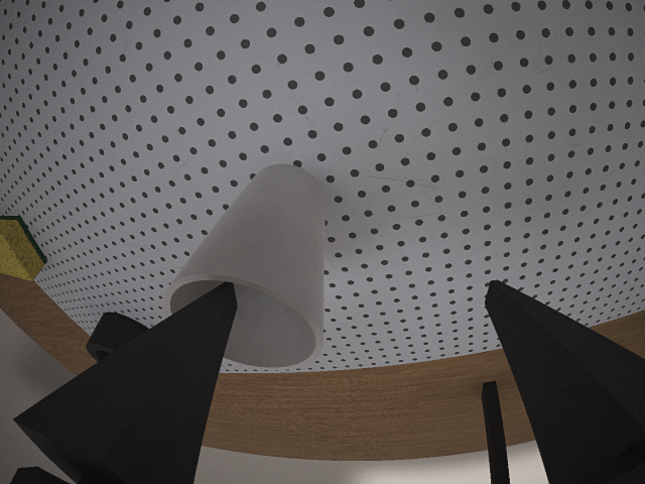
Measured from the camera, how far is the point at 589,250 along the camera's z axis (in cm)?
19.3

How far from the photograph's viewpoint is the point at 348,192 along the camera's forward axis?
0.631 ft

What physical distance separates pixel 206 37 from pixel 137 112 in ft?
0.22

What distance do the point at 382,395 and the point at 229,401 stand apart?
136.0cm

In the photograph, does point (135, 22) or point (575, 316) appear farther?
point (575, 316)

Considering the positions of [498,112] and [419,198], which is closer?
[498,112]

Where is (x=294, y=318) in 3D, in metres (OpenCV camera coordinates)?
(-0.014, 0.039, 0.163)

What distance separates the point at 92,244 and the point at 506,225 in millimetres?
350

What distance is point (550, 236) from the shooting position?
19.1 cm

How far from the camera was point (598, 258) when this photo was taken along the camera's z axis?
19.7 centimetres

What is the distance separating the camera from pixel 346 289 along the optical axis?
252 millimetres

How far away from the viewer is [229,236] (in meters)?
0.12

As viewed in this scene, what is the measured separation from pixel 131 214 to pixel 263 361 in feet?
0.54

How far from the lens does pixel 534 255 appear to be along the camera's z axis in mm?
204

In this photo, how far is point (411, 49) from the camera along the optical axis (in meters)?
0.13

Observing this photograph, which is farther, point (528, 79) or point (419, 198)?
point (419, 198)

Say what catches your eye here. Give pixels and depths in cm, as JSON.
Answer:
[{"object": "sponge", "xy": [10, 246], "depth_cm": 23.8}, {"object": "cup", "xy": [269, 261], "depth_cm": 11.7}]

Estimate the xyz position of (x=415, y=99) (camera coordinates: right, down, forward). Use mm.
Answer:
(46, -72, 149)
